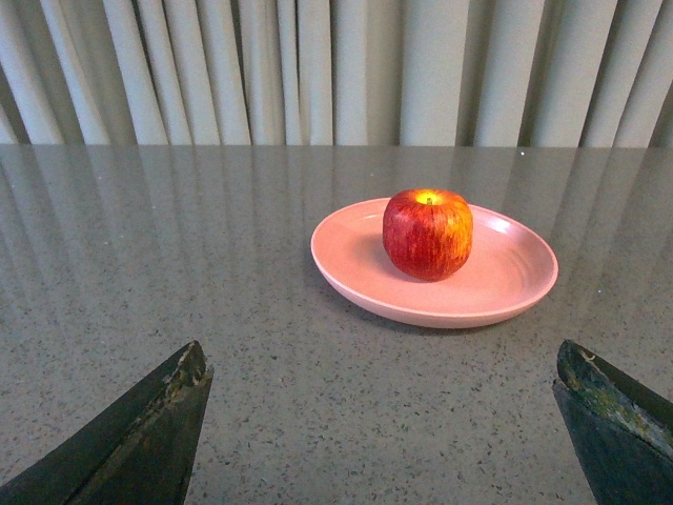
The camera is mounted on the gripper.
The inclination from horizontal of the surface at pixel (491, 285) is 6°.
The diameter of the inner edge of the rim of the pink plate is 18.2cm.
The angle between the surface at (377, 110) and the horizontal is 87°.
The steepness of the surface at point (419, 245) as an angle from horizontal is 88°.
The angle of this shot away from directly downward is 61°.
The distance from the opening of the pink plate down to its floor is 2.4cm.
